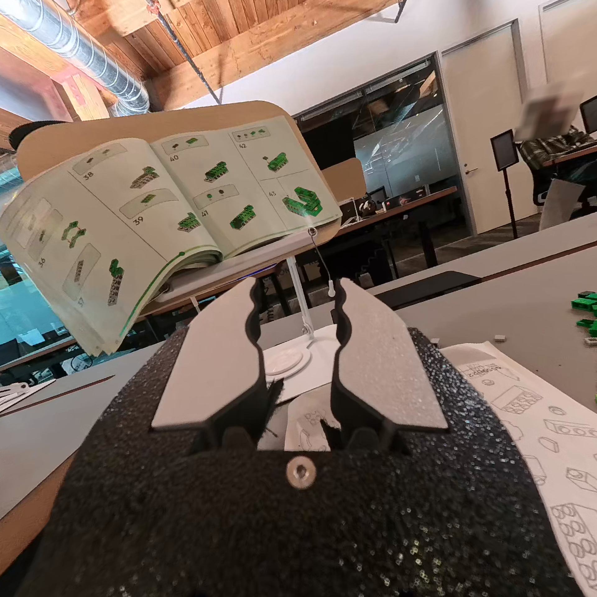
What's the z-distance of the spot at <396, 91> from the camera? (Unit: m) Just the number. 3.37
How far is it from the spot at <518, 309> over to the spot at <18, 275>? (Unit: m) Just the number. 5.96
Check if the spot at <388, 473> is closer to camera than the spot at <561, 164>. yes
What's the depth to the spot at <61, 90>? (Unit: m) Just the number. 2.27
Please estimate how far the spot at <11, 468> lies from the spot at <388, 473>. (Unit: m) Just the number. 0.41
